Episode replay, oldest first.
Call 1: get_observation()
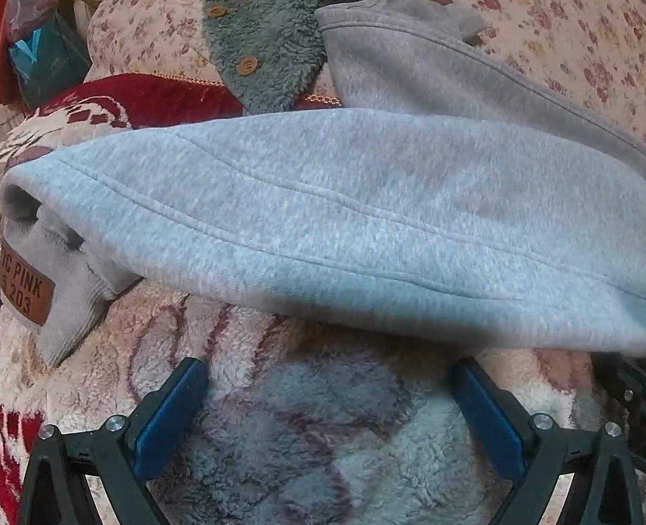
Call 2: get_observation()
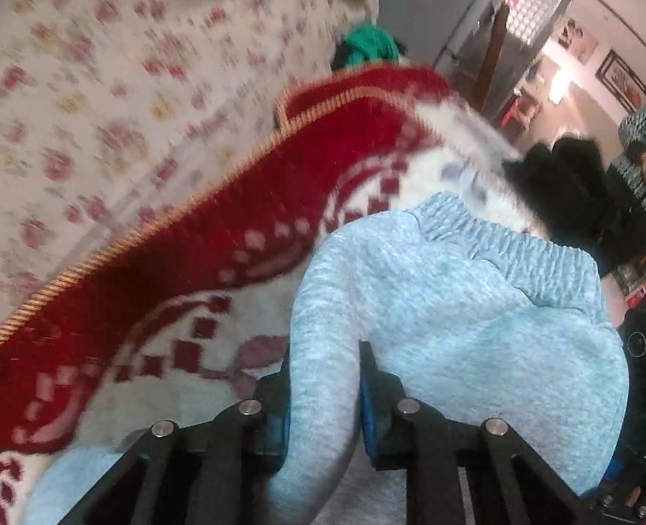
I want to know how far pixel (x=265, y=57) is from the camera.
About 0.304 m
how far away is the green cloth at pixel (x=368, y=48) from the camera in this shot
About 0.416 m
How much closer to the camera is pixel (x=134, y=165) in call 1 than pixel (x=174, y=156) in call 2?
0.141 m
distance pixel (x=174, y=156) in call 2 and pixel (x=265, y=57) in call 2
About 0.183 m
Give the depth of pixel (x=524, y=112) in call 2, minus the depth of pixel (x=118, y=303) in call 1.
2.628 m
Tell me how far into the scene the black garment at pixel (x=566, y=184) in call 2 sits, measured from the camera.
About 0.278 m
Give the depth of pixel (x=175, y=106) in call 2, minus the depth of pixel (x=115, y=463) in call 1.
0.196 m
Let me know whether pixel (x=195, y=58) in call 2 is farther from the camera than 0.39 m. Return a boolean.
False
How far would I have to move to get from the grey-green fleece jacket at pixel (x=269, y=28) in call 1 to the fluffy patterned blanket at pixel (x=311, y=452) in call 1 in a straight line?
About 0.378 m
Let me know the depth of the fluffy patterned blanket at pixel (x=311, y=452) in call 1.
About 0.077 m
